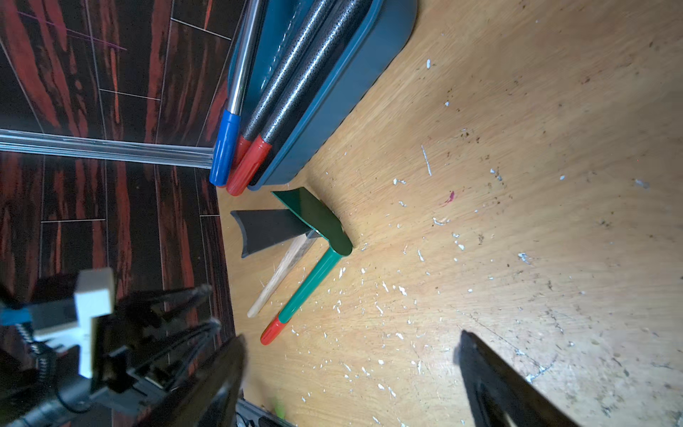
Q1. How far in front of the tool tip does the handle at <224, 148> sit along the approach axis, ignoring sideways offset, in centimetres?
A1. 29.9 centimetres.

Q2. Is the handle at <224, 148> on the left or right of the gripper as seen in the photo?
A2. Left.

